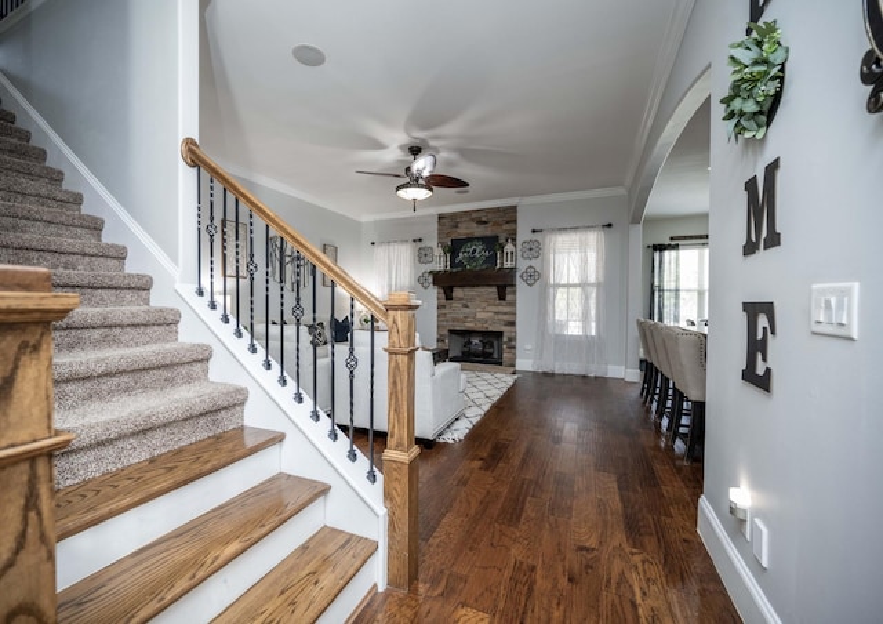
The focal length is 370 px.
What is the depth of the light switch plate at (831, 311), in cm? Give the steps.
Endpoints: (836, 282), (836, 337)
Actual size ≈ 13.5 cm
Size in pixels = 337 - 282 = 55 px
Distance from the camera = focal length · actual size / size in pixels = 370 · 13.5 / 55 = 90.8 cm
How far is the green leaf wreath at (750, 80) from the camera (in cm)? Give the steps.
Endpoints: (764, 20), (744, 139)
Actual size ≈ 39.3 cm
Size in pixels = √((764 - 744)² + (139 - 20)²) = 121 px
Distance from the camera = focal length · actual size / size in pixels = 370 · 39.3 / 121 = 120.2 cm
